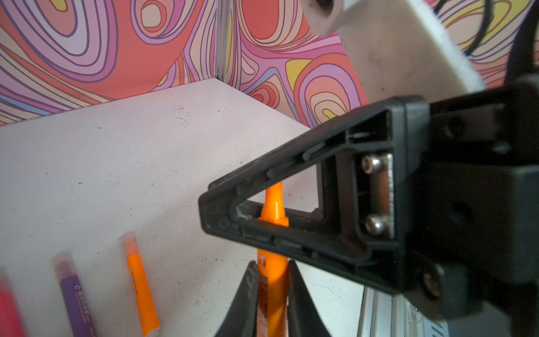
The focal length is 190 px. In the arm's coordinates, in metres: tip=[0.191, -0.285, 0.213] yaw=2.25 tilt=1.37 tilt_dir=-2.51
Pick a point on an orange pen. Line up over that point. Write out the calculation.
Orange pen: pixel (273, 280)
Spot straight below the gripper: (270, 272)
Offset right in the picture ≈ -0.001 m
Offset up in the picture ≈ -0.007 m
Picture right, in the arm's axes = (cos(yaw), sin(yaw)) = (cos(2.25), sin(2.25)) = (-0.628, 0.778)
Picture up, in the arm's axes = (-sin(yaw), cos(yaw)) = (-0.778, -0.628)
Move = offset right * picture right + offset up * picture up = -0.001 * (-0.628, 0.778) + (-0.007) * (-0.778, -0.628) = (0.006, 0.004) m
Target = tip + move = (0.191, -0.285) + (0.006, 0.004) = (0.197, -0.281) m
Length of the move = sqrt(0.006^2 + 0.004^2) = 0.007 m
Lined up already (within 0.02 m)? 0.007 < 0.02, so yes
